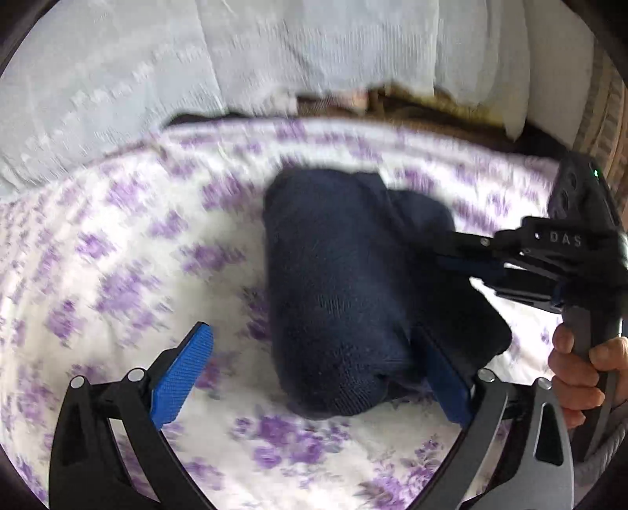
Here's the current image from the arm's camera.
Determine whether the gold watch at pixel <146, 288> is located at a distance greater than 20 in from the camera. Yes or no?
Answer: I can't tell, because I don't see any gold watch.
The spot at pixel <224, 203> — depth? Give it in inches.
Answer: I'd say 10.2 in.
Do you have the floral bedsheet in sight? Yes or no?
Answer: yes
